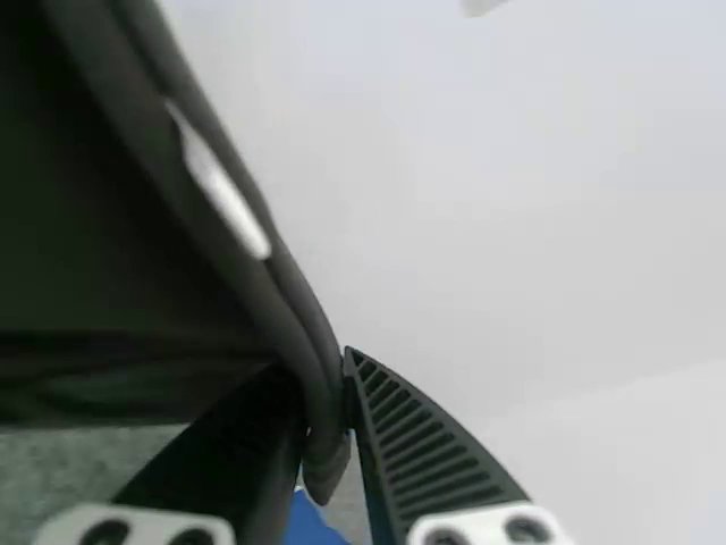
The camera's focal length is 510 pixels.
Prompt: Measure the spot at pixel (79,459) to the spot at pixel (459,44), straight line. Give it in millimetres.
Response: My estimate is 441mm.

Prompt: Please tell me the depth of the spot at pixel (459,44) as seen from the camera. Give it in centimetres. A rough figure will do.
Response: 45cm.

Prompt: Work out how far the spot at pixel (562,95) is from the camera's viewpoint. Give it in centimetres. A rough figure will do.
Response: 47cm from the camera.

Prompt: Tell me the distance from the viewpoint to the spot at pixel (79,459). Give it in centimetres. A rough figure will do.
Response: 36cm from the camera.

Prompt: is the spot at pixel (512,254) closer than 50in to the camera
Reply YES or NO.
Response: YES

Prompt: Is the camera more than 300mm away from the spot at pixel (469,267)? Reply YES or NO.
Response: YES

